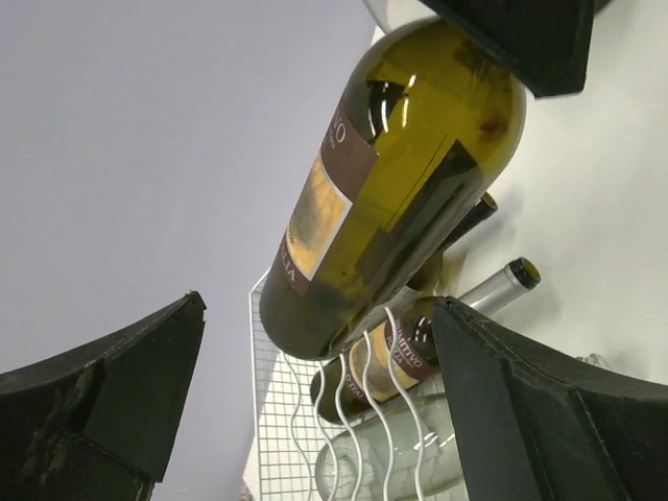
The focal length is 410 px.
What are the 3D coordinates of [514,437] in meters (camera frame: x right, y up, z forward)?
(0.037, -0.038, 0.085)

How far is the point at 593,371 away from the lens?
0.082m

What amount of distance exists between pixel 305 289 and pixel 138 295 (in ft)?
1.643

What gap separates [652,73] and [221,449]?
2.619 feet

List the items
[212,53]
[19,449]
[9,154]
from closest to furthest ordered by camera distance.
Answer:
[19,449] → [9,154] → [212,53]

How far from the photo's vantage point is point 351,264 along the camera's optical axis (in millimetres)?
201

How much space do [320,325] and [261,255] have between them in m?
0.503

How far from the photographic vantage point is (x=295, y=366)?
0.690m

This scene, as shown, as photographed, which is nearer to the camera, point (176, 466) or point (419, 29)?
point (419, 29)

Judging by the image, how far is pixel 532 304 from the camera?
0.377 metres

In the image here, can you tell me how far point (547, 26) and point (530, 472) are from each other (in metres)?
0.121

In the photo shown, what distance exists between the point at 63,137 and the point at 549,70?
618 mm

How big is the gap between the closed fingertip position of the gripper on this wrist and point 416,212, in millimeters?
61

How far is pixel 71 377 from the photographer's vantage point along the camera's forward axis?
0.257 ft

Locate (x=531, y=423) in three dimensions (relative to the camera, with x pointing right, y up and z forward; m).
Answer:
(0.037, -0.032, 0.077)

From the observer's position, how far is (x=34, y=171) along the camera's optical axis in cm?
53.9

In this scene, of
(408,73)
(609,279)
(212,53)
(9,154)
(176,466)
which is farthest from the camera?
(176,466)

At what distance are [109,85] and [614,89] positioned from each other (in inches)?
24.09

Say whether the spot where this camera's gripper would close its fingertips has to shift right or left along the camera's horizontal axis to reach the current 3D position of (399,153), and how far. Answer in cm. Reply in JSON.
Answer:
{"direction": "right", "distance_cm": 3.1}

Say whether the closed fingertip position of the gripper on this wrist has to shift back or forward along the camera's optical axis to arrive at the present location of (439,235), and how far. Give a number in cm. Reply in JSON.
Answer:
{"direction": "forward", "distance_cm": 4.3}

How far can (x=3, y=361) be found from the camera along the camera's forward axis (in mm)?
552

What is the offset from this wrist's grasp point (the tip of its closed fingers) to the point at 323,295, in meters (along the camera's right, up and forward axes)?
(-0.001, -0.003, 0.071)

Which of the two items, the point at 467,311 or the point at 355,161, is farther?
the point at 355,161

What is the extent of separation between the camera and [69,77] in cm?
54.4

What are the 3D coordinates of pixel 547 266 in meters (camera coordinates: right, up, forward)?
(0.194, -0.010, 0.375)

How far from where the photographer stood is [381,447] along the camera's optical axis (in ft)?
1.264

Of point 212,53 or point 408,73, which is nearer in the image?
point 408,73
